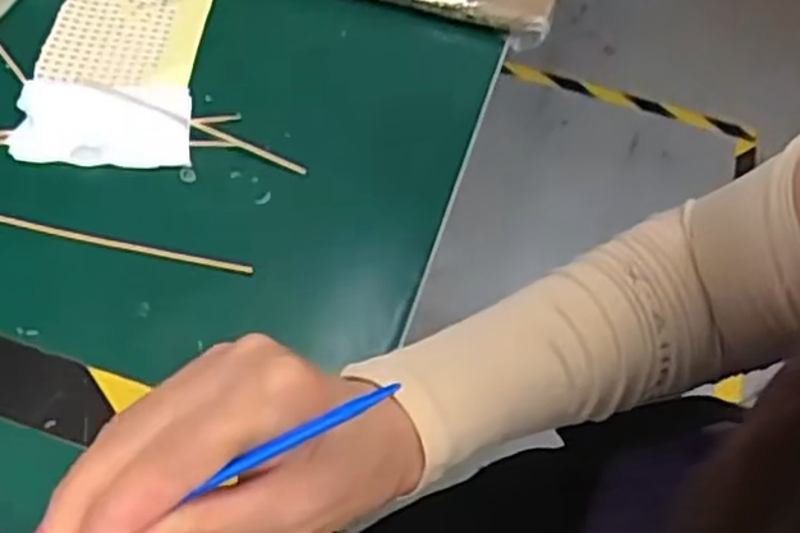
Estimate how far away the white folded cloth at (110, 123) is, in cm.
47.7
